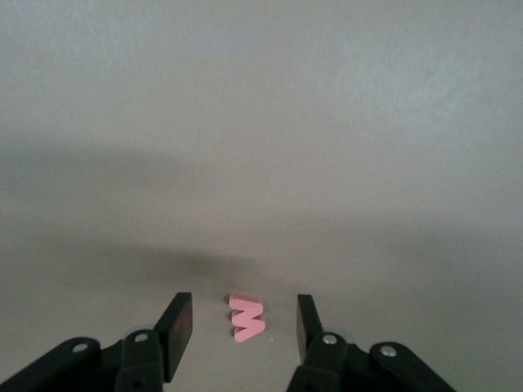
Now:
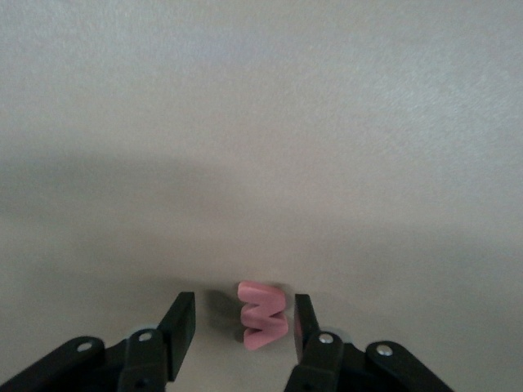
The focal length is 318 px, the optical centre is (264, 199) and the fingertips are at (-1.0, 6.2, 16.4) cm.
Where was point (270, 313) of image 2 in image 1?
[252, 316]
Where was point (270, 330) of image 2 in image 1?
[252, 327]
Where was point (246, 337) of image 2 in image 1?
[235, 334]
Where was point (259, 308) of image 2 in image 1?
[245, 312]
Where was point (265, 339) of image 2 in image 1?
[248, 334]
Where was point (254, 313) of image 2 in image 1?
[241, 316]
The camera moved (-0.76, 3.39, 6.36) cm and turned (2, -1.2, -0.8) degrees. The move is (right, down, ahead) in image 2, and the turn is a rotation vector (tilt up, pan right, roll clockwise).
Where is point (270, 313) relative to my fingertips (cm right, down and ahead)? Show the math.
In image 1: (252, 316)
Lens distortion: small
With the camera's turn undone = (252, 316) rotated by (-2, 1.2, 0.8) degrees = (257, 329)
Parallax in y = 329 - 313 = 16 px
Pixels from centre = 329 - 199 = 130 px
Depth = (focal length * move down - pixels from centre * move ahead) / parallax = (318 * 3.39 - 130 * 6.36) / 16 = (1078.02 - 826.8) / 16 = 251.22 / 16 = 15.7 cm
Right of the camera = (x - centre x) * depth / focal length = (270 - 264) * 15.7 / 318 = 0.3 cm
Down from the camera = (y - centre y) * depth / focal length = (313 - 199) * 15.7 / 318 = 5.6 cm
Offset = (right, down, depth) - fingertips = (0.3, 5.6, 15.7) - (-1.0, 6.2, 16.4) = (1.3, -0.6, -0.7) cm
Would closing now pinch that exact spot? yes
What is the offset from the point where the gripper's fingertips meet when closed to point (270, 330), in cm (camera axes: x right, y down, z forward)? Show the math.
In image 1: (252, 327)
Lens distortion: small
With the camera's turn undone = (252, 327) rotated by (-2, 1.2, 0.8) degrees = (257, 340)
Parallax in x = 257 - 270 = -13 px
Pixels from centre = 257 - 264 = -7 px
Depth = (focal length * move right - pixels from centre * move ahead) / parallax = (318 * (-0.76) - (-7) * 6.36) / (-13) = (-241.68 - (-44.52)) / (-13) = -197.16 / (-13) = 15.2 cm
Right of the camera = (x - centre x) * depth / focal length = (270 - 264) * 15.2 / 318 = 0.3 cm
Down from the camera = (y - centre y) * depth / focal length = (330 - 199) * 15.2 / 318 = 6.3 cm
Offset = (right, down, depth) - fingertips = (0.3, 6.3, 15.2) - (-1.0, 6.2, 16.4) = (1.3, 0.1, -1.2) cm
Would closing now pinch that exact spot? yes
